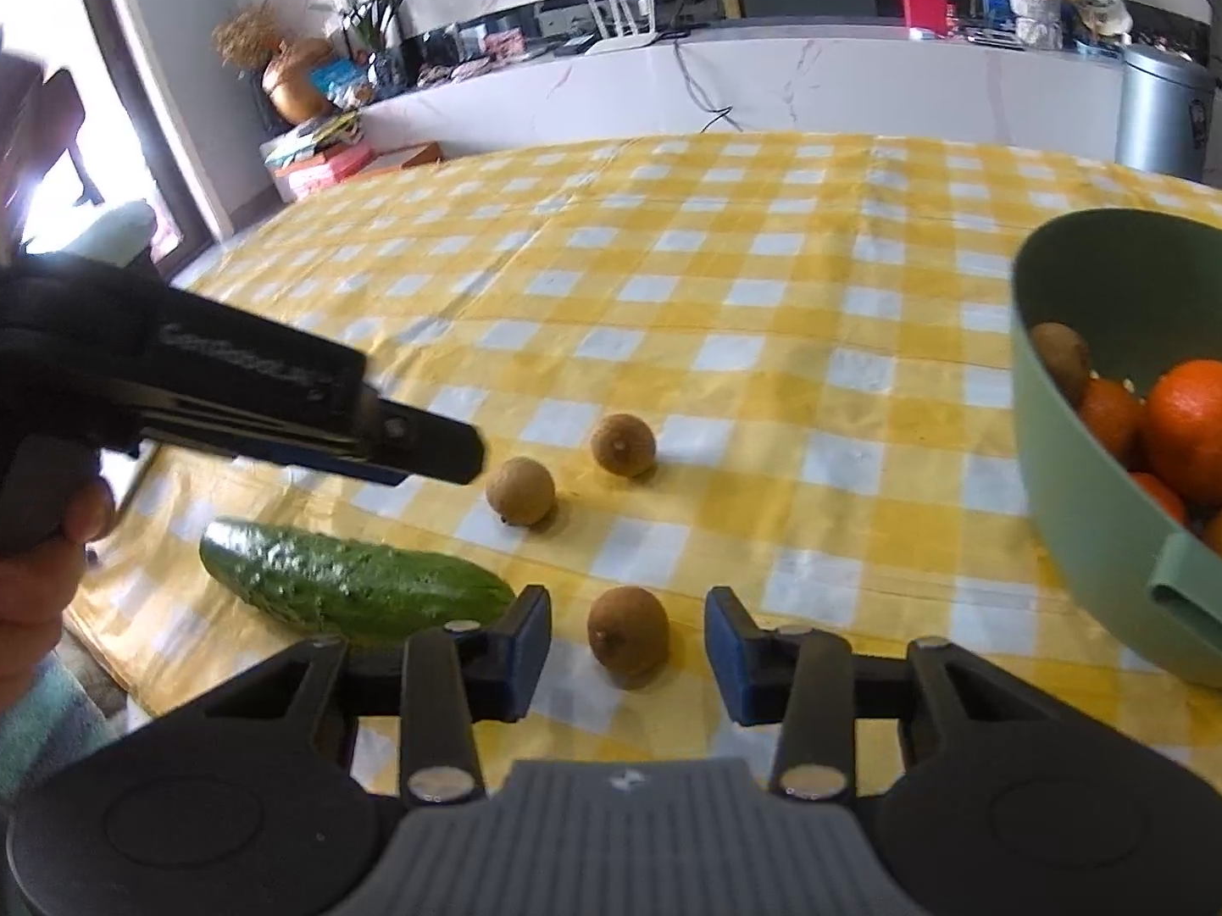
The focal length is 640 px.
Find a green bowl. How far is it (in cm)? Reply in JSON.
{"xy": [1154, 290], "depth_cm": 19.8}
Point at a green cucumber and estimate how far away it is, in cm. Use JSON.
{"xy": [373, 596], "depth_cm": 19.2}
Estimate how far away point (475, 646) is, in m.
0.100
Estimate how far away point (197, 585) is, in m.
0.257
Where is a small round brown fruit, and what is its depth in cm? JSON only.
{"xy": [627, 622], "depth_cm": 18.2}
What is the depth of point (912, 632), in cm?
18.1
